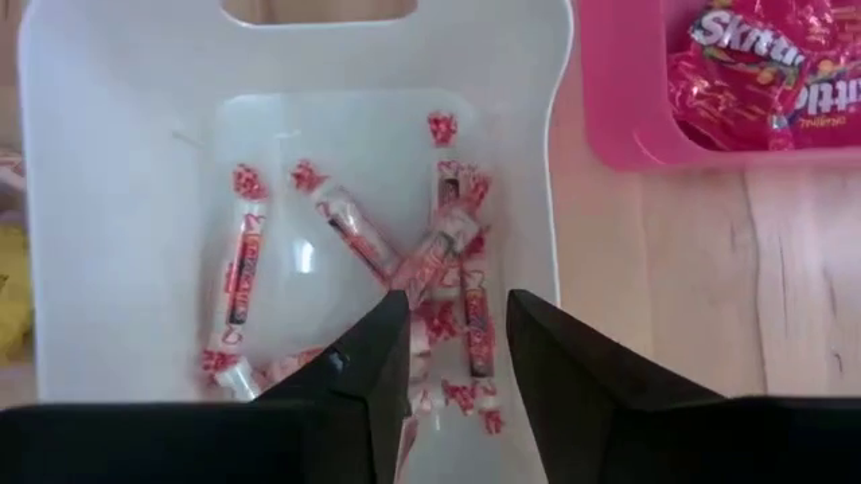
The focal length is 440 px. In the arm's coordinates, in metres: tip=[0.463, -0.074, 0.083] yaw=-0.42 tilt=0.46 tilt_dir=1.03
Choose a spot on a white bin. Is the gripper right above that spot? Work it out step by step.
White bin: pixel (151, 74)
Going straight down, the gripper lands at: (443, 302)
Offset right in the image ≈ -0.099 m
Offset up in the image ≈ 0.075 m
Image right, in the arm's axes = (cos(yaw), sin(yaw)) = (cos(-0.42), sin(-0.42)) = (0.913, -0.408)
Image up, in the arm's axes = (-sin(yaw), cos(yaw)) = (0.408, 0.913)
Move = offset right × image right + offset up × image up = -0.099 × (0.913, -0.408) + 0.075 × (0.408, 0.913) = (-0.060, 0.109) m
Target = tip + move = (0.463, -0.074) + (-0.060, 0.109) = (0.403, 0.035) m
Distance to move = √((-0.060)² + 0.109²) = 0.124 m
Lined up (within 0.02 m)? 0.124 ≥ 0.02, so no
